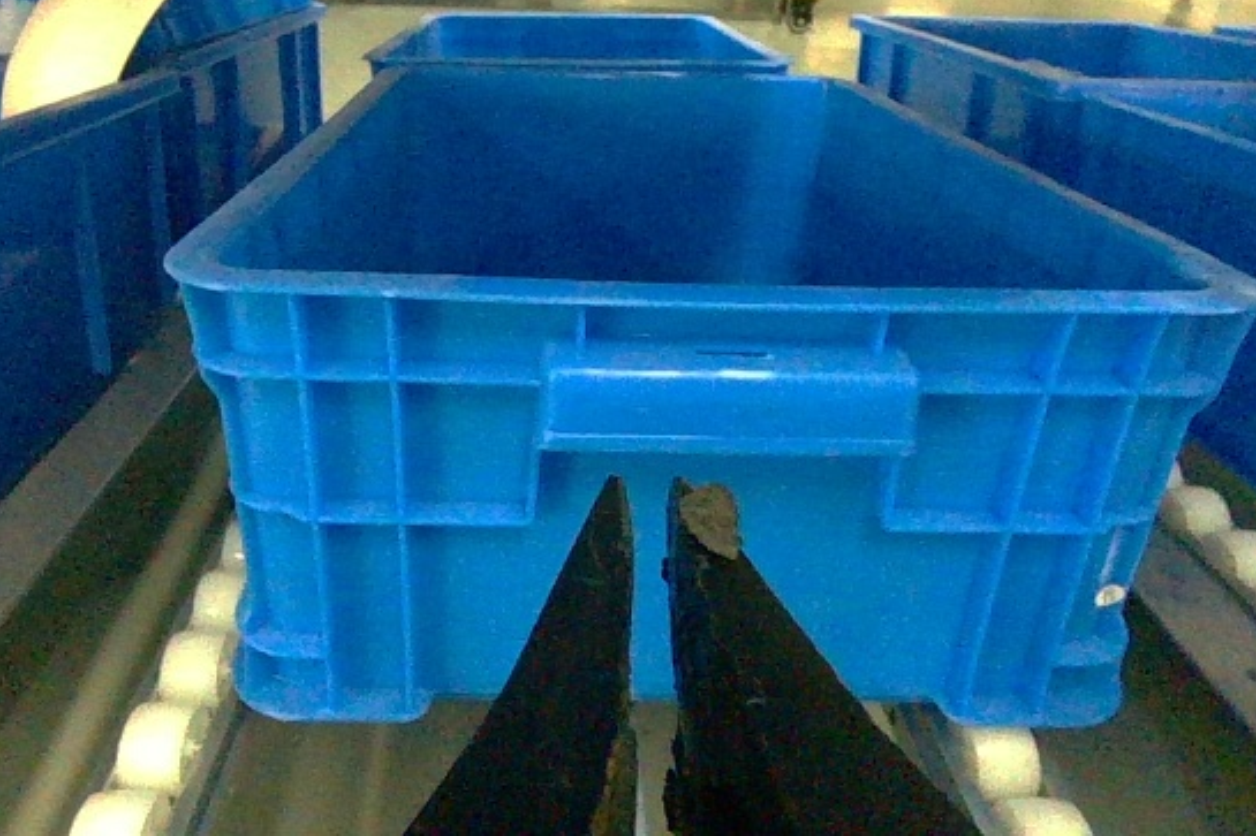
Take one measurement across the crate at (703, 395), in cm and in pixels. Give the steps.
Actual span ≈ 29.2 cm
Edge pixels: (214, 392), (1207, 399)
Apparent span = √((1207 − 214)² + (399 − 392)²) = 993 px
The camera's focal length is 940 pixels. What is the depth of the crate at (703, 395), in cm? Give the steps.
Depth = focal length × actual span / apparent span = 940 × 29.2 / 993 = 27.6 cm
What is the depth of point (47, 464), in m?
0.425
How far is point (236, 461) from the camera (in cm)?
28.0
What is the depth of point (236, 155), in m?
0.777
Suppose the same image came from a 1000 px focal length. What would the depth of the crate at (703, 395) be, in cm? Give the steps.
Depth = focal length × actual span / apparent span = 1000 × 29.2 / 993 = 29.4 cm
